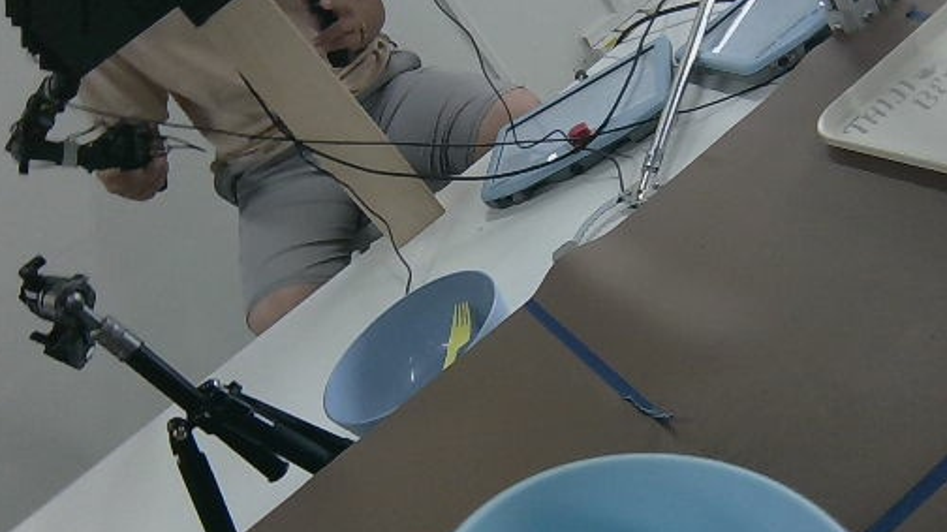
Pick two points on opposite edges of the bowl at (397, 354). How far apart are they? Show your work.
Physical span ≈ 19.6 cm
Opposite edges: (327, 414), (489, 277)
Span in the image = √((489 - 327)² + (414 - 277)²) = 212 px
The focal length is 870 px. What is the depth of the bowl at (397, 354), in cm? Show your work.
Distance from the camera = focal length × physical span / span in the image = 870 × 19.6 / 212 = 80.4 cm
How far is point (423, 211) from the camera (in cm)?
128.4
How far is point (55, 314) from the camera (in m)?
0.662
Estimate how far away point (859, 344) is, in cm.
48.9
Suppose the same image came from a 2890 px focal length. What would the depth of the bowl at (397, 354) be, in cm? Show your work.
Distance from the camera = focal length × physical span / span in the image = 2890 × 19.6 / 212 = 267.2 cm
